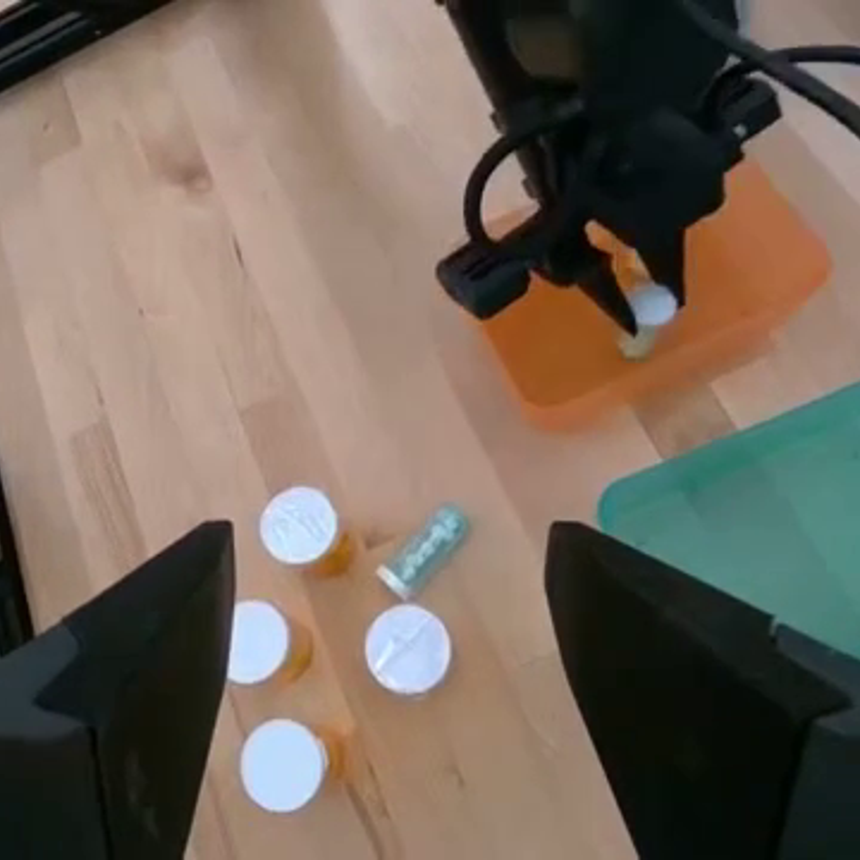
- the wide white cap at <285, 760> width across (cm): 4.5
